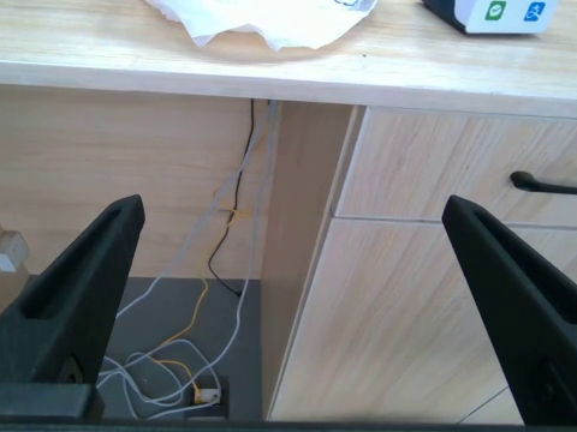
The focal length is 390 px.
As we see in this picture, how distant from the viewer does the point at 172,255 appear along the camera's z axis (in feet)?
3.821

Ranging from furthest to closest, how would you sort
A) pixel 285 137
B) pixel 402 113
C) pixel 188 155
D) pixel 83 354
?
pixel 188 155 → pixel 285 137 → pixel 402 113 → pixel 83 354

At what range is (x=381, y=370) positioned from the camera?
0.686 metres

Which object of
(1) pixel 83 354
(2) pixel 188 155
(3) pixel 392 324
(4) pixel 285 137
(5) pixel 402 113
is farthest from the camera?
(2) pixel 188 155

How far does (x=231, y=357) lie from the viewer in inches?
43.27

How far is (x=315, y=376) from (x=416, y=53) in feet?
1.779

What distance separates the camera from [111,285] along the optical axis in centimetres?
10.1

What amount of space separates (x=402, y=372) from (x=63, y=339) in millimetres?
712

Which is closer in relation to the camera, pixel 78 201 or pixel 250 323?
pixel 78 201

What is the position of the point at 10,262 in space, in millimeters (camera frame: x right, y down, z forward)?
(-749, 124, 1022)

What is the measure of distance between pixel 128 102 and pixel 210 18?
1.952 ft

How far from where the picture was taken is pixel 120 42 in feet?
1.088

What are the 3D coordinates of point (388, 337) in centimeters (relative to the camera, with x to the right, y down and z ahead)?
(14.9, 18.4, 60.7)

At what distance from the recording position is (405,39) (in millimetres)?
375

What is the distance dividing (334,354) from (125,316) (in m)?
0.743

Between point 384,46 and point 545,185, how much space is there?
0.664 ft

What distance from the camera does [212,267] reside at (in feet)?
3.955

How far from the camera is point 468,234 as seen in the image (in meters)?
0.123

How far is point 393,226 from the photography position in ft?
1.453

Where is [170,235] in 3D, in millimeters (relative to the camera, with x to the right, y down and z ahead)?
(-336, 57, 1102)

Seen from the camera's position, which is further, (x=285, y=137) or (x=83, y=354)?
(x=285, y=137)

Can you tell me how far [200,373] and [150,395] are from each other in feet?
0.442

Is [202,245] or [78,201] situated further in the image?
[202,245]
